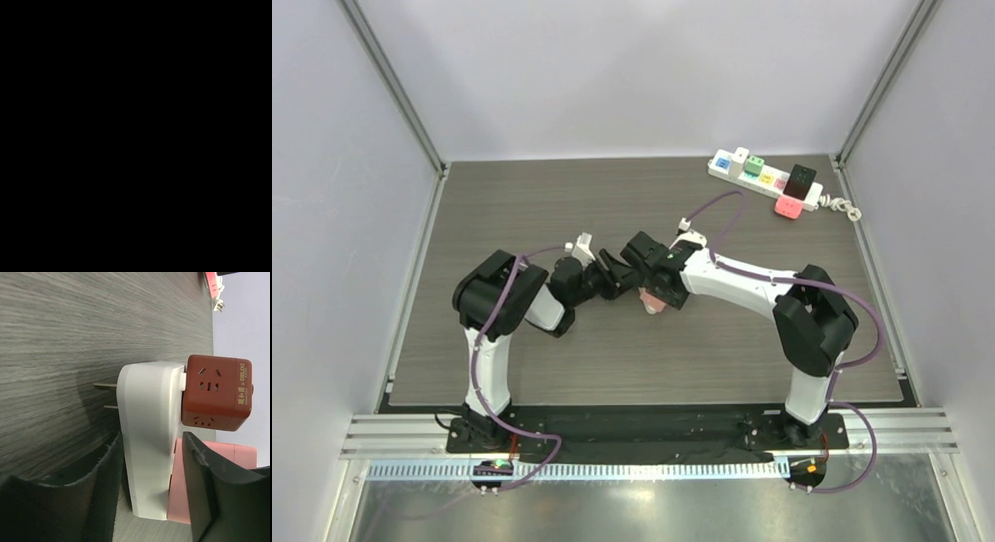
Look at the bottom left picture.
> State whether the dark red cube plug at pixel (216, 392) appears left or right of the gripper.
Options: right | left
right
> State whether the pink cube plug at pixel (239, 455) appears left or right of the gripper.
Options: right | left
right
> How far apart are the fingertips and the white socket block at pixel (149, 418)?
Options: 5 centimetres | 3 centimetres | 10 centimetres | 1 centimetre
3 centimetres
